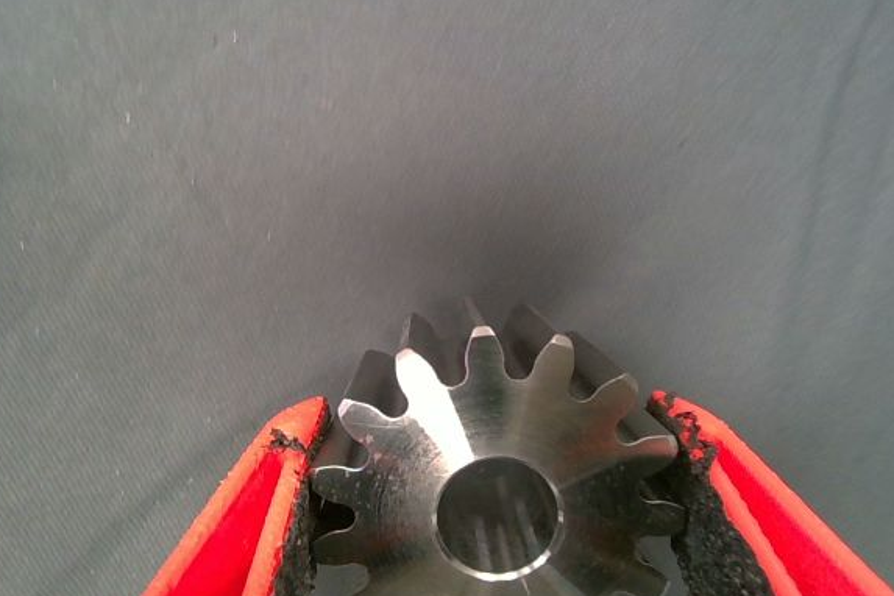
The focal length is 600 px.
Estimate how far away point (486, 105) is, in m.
0.127
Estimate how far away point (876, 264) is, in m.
0.145
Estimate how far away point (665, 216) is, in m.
0.136
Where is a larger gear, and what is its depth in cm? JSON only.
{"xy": [498, 504], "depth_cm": 7.7}
